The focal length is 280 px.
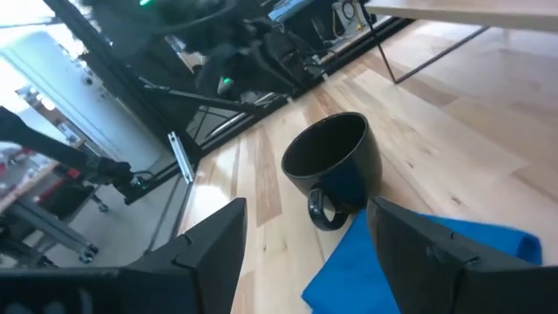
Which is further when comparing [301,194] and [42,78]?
[42,78]

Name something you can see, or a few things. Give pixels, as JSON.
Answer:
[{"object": "mug", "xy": [336, 161]}]

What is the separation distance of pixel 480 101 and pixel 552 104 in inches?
2.79

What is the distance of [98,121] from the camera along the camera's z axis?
3771 millimetres

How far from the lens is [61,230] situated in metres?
2.73

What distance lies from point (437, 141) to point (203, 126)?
608 mm

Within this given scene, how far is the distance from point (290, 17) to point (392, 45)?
20.42 inches

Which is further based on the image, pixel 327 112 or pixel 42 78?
pixel 42 78

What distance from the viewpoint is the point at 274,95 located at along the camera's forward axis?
80.0 centimetres

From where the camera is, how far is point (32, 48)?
3.37 meters

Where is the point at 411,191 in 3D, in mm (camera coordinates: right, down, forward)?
(148, 38, 315)

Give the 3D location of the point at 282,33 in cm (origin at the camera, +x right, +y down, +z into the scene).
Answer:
(0.8, -28.7, 65.1)

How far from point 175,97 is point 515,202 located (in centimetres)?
71.3

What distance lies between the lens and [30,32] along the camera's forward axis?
333.4 centimetres

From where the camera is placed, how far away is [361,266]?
10.49 inches

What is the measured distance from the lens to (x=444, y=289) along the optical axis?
0.06m

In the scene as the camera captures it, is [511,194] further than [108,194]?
No

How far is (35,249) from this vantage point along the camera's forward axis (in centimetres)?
262.6
